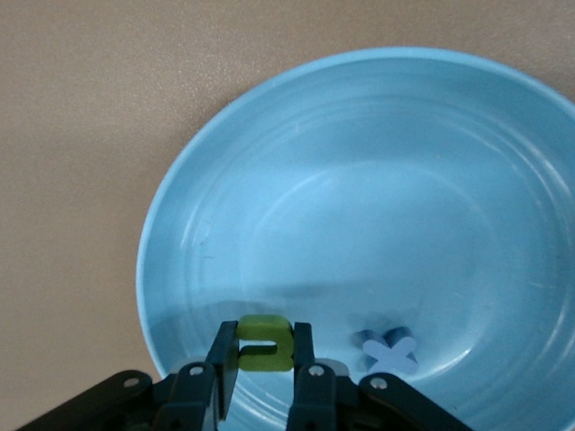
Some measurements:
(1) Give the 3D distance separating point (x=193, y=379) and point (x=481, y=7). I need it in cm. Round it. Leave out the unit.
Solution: 17
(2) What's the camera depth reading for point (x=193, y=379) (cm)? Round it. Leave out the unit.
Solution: 11
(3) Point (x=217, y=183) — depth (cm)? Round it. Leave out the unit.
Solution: 15
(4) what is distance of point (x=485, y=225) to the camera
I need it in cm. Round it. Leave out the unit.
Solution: 15
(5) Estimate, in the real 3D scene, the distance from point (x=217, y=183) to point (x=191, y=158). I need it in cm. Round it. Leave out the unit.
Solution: 2
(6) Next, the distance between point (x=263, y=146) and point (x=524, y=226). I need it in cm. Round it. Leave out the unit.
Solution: 12
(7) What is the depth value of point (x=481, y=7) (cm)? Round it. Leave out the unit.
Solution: 14
